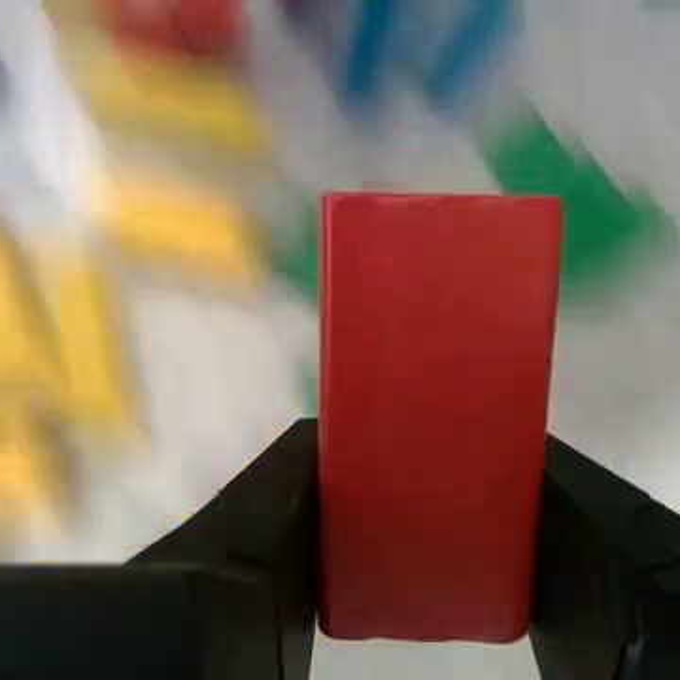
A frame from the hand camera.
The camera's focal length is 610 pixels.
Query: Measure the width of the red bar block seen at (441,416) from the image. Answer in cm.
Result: 2.8
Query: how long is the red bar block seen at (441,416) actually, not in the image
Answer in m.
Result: 0.058
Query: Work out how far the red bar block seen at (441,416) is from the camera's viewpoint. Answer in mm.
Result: 76
